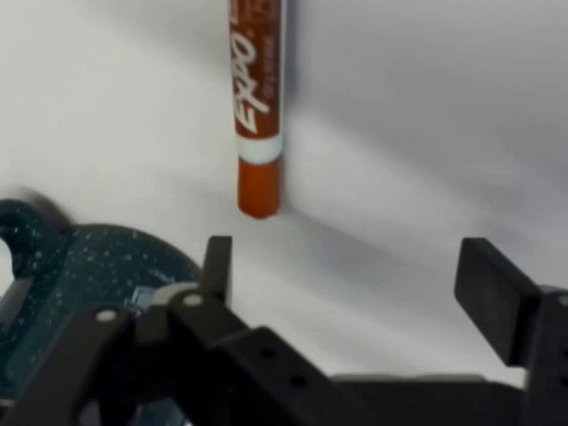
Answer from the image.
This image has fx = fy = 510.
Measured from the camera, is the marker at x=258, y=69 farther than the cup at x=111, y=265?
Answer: Nope
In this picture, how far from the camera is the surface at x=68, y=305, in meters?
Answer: Approx. 0.184 m
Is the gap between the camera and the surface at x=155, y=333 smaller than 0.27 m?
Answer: Yep
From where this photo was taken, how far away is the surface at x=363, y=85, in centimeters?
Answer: Approx. 17.4 cm
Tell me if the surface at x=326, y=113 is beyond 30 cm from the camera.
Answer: Nope
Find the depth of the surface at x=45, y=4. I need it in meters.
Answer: Approx. 0.168 m
